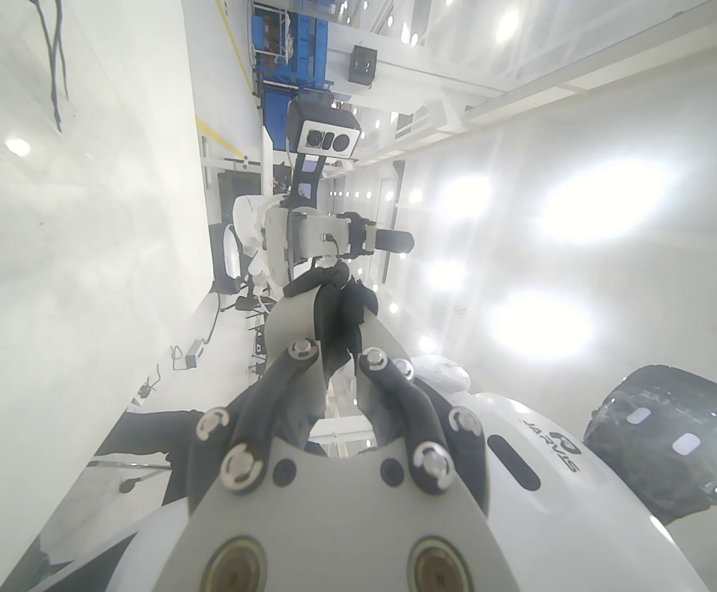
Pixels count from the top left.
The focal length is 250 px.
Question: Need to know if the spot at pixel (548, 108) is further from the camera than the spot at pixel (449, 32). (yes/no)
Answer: no

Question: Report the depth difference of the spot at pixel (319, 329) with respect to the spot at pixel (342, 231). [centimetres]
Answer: -9 cm

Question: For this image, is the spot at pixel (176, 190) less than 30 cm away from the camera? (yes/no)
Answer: no

